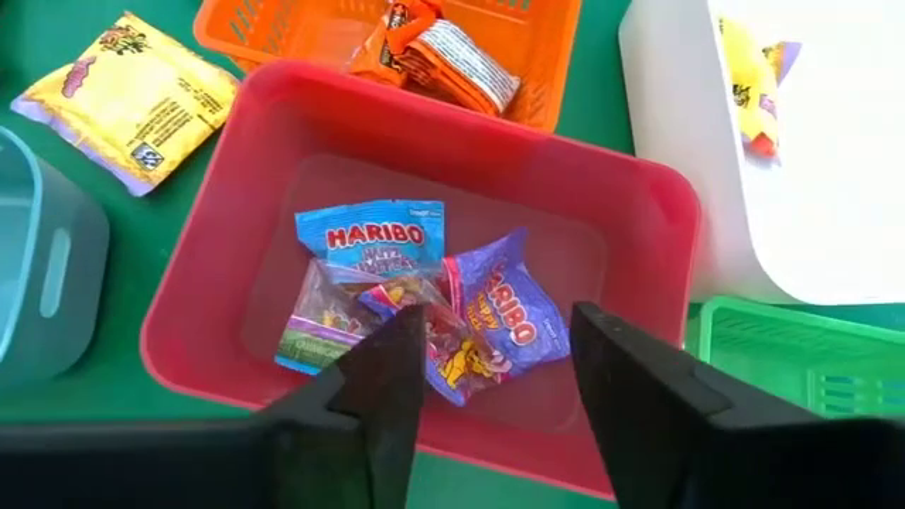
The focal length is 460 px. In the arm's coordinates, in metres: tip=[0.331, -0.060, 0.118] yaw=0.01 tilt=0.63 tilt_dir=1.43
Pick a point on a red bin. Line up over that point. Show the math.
Red bin: at (423, 168)
Where the gripper would land: (451, 353)
Gap right in the picture ~ -0.013 m
Gap up in the picture ~ 0.089 m
Picture right, in the arm's axes = (cos(yaw), sin(yaw)) = (cos(0.01), sin(0.01)) = (1.000, 0.010)
Picture up, in the arm's axes = (-sin(yaw), cos(yaw)) = (-0.010, 1.000)
Move = gap right * picture right + gap up * picture up = -0.013 * (1.000, 0.010) + 0.089 * (-0.010, 1.000) = (-0.014, 0.089) m
Goal = tip + move = (0.331, -0.060) + (-0.014, 0.089) = (0.317, 0.029) m
Distance to move = sqrt((-0.014)**2 + 0.089**2) = 0.090 m
Lined up already (within 0.02 m)? 0.090 >= 0.02, so no
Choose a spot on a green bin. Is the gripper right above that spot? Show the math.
Green bin: at (806, 359)
Where the gripper would land: (451, 353)
Gap right in the picture ~ 0.179 m
Gap up in the picture ~ -0.003 m
Picture right, in the arm's axes = (cos(yaw), sin(yaw)) = (cos(0.01), sin(0.01)) = (1.000, 0.010)
Picture up, in the arm's axes = (-sin(yaw), cos(yaw)) = (-0.010, 1.000)
Move = gap right * picture right + gap up * picture up = 0.179 * (1.000, 0.010) + (-0.003) * (-0.010, 1.000) = (0.179, -0.001) m
Goal = tip + move = (0.331, -0.060) + (0.179, -0.001) = (0.510, -0.061) m
Distance to move = sqrt(0.179**2 + (-0.001)**2) = 0.179 m
Lined up (within 0.02 m)? 0.179 >= 0.02, so no
